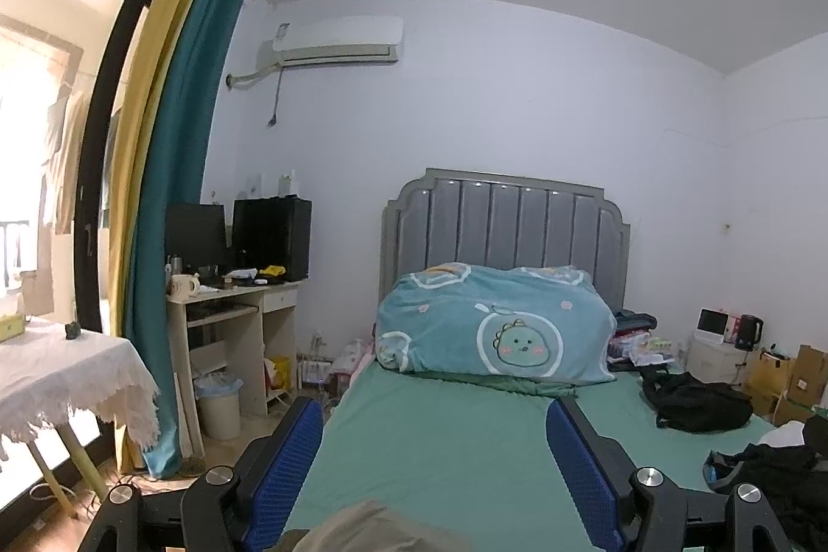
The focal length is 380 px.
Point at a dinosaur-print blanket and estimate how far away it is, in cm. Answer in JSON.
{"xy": [531, 323], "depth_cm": 135.0}
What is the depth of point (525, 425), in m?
1.00
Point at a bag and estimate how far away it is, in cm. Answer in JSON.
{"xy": [687, 403], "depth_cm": 92.1}
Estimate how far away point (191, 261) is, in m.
1.45
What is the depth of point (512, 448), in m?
0.87
